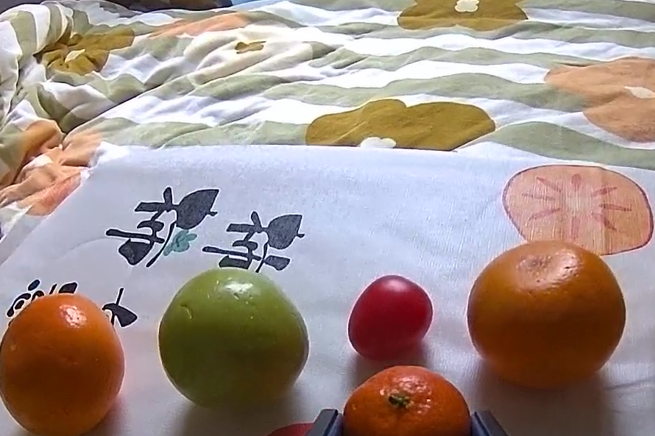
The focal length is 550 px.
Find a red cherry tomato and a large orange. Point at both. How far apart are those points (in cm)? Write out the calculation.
Red cherry tomato: pixel (390, 316), depth ≈ 21.1 cm
Large orange: pixel (547, 316), depth ≈ 18.2 cm
Gap in the image plane ≈ 5.4 cm
Depth gap = 21.1 - 18.2 = 2.9 cm
Distance = √(gap in the image plane² + depth gap²) = √(5.4² + 2.9²) = 6.1 cm
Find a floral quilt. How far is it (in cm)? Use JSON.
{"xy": [469, 62], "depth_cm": 83.0}
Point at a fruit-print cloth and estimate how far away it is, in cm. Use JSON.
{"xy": [322, 195], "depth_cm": 30.5}
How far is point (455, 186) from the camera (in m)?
0.300
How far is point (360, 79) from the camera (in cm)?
84.5
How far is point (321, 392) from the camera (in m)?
0.213
